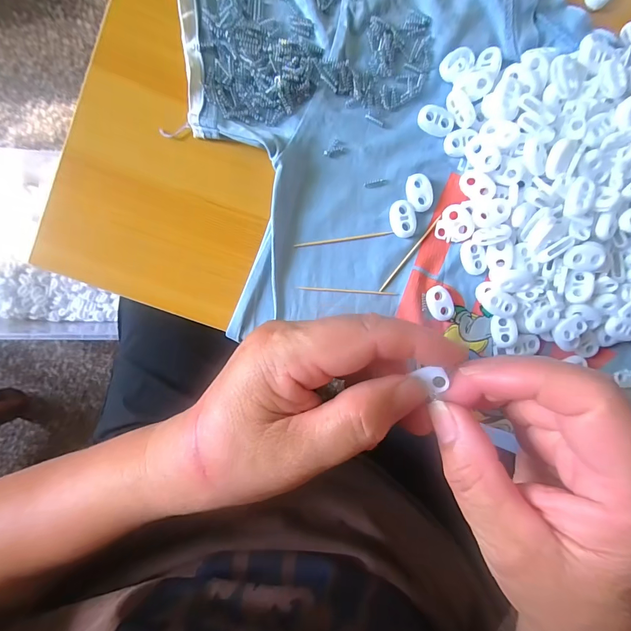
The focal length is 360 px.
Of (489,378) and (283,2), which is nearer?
(489,378)

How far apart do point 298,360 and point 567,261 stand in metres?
0.183

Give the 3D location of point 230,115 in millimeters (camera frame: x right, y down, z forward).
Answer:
(-48, -115, 214)

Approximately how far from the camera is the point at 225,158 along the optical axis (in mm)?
219

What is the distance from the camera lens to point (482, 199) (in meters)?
0.218

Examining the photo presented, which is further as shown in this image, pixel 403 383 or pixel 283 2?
pixel 283 2

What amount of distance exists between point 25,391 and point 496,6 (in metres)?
0.935

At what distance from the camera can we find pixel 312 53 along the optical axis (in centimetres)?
21.3

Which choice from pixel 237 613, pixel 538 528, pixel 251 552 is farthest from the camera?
pixel 251 552

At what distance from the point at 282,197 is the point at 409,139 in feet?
0.286

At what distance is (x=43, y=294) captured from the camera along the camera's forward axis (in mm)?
711

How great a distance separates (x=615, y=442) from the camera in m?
0.104

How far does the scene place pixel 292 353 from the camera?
0.132m

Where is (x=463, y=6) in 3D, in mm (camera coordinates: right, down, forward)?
(89, -185, 218)

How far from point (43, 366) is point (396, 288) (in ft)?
2.634

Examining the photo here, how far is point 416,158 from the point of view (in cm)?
22.3

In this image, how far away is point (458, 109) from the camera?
0.704ft

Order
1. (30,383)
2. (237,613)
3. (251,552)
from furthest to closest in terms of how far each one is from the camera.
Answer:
1. (30,383)
2. (251,552)
3. (237,613)

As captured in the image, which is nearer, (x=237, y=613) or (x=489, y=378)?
(x=489, y=378)

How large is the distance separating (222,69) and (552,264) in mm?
226

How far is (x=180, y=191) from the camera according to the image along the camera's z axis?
22.1 centimetres

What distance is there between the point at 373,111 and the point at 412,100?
0.025 m

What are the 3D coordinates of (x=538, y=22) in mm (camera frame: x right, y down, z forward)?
(138, -181, 222)
